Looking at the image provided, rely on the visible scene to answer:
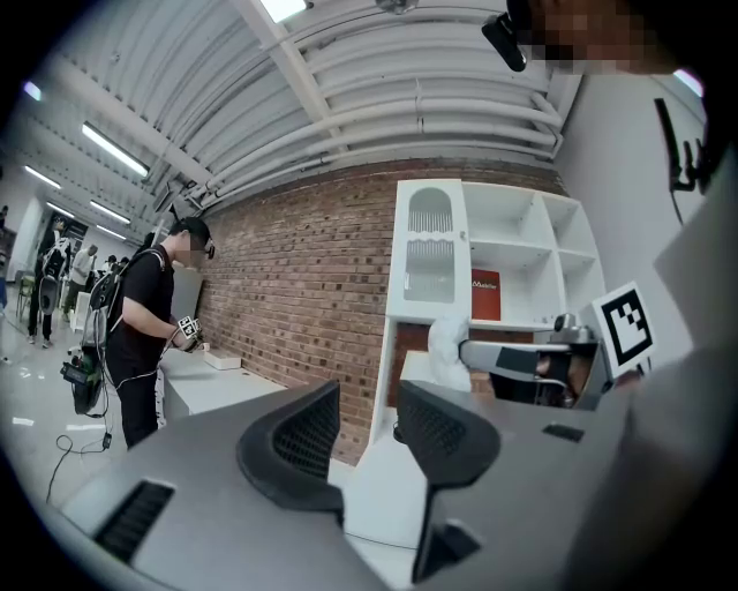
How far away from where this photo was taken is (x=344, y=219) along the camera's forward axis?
3.961 feet

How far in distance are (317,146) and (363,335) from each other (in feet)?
4.914

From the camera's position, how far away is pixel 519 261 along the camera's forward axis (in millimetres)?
676

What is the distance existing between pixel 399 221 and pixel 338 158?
42.00 inches

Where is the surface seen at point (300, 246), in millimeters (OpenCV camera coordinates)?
(-519, -368, 1263)

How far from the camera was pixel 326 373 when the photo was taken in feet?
3.214

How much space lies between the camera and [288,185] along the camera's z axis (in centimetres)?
154.7

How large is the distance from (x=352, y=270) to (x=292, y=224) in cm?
75.0

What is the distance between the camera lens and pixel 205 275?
166.3 centimetres

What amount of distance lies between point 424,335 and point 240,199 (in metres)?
2.625

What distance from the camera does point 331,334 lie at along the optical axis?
1028mm

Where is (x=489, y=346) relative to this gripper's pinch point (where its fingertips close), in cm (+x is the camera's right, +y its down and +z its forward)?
(10.8, -0.3, 3.4)

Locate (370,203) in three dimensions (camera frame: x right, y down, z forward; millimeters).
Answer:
(18, -657, 1180)

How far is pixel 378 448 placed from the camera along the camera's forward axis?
1.741 ft

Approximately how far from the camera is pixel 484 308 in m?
0.699

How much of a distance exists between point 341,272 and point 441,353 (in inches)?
38.66

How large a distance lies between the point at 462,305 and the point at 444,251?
0.715ft

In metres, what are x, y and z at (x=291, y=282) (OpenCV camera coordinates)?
(-0.559, -0.089, 1.207)

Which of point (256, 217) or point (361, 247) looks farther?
point (256, 217)

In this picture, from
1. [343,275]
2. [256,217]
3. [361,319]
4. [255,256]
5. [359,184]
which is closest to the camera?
[361,319]

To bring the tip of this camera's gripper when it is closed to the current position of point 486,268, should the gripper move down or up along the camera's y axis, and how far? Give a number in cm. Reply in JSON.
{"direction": "up", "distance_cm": 18.3}

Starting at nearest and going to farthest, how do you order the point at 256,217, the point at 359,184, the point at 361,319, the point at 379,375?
1. the point at 379,375
2. the point at 361,319
3. the point at 359,184
4. the point at 256,217

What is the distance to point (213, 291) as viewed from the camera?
5.015ft

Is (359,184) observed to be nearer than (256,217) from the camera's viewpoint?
Yes

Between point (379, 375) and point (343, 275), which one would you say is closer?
point (379, 375)

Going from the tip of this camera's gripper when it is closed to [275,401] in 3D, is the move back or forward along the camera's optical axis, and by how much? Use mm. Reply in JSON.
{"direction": "back", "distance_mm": 46}

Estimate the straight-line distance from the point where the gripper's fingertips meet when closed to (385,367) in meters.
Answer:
0.591
